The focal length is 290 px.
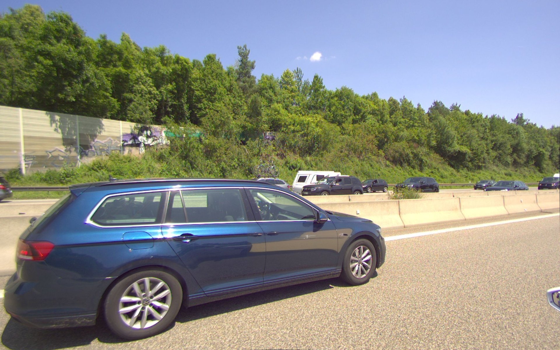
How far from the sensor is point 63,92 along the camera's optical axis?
24.9m

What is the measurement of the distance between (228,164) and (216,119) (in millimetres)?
5279

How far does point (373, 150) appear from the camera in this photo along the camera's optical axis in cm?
5054

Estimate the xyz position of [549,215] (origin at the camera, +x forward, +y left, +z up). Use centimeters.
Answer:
(1165, -1087, -148)

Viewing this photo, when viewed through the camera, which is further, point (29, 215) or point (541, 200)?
point (541, 200)

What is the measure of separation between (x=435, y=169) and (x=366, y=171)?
735 inches

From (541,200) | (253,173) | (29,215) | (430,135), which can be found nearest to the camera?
(29,215)

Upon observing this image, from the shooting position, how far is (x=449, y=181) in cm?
4565

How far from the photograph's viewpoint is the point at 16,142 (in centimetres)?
2257

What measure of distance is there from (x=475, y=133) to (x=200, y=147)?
65.3 metres

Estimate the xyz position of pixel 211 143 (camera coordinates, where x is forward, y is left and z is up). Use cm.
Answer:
(3266, 800, 361)

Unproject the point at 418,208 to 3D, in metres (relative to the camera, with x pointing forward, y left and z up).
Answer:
(9.50, -4.51, -1.00)

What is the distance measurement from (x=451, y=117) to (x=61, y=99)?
7234 centimetres

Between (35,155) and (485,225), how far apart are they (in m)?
30.6

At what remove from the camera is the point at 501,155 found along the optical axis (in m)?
74.8

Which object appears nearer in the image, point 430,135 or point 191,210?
point 191,210

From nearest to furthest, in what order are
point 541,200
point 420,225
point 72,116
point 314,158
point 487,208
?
point 420,225 < point 487,208 < point 541,200 < point 72,116 < point 314,158

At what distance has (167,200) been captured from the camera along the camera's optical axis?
310cm

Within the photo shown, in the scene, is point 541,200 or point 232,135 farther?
point 232,135

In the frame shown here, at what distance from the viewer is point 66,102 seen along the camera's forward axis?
26132 millimetres

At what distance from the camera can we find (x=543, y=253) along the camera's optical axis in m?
5.81

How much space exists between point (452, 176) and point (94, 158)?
177 feet

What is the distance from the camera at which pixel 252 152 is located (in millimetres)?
39253
